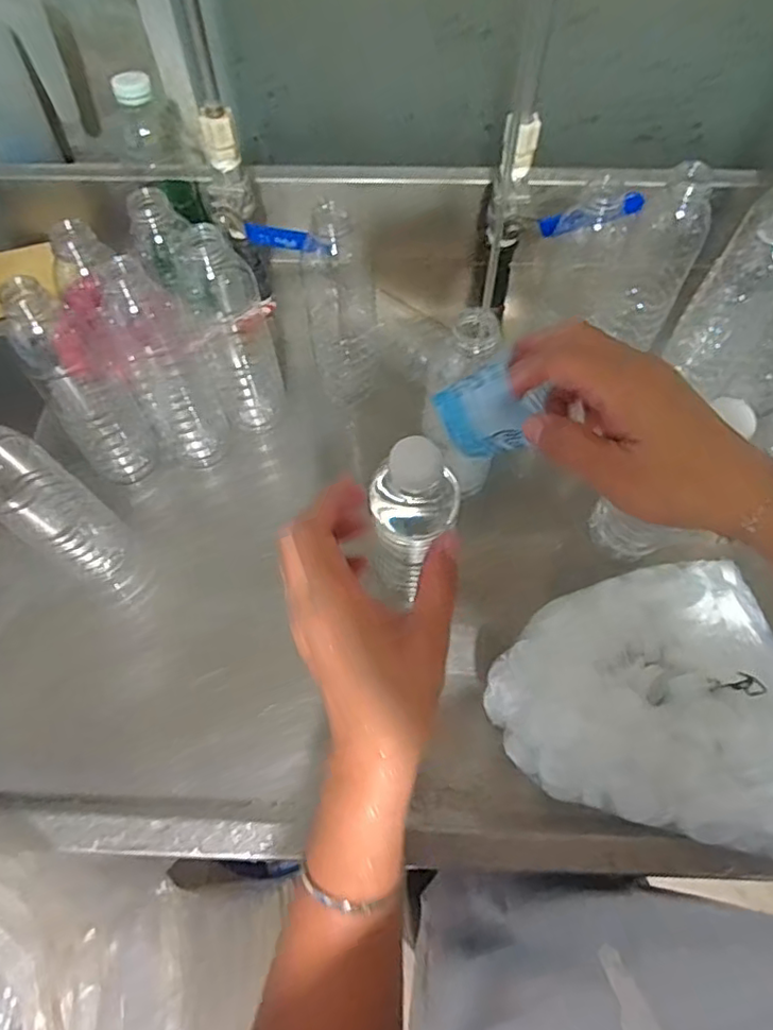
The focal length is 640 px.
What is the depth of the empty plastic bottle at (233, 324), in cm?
56.6
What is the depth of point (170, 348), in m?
0.514
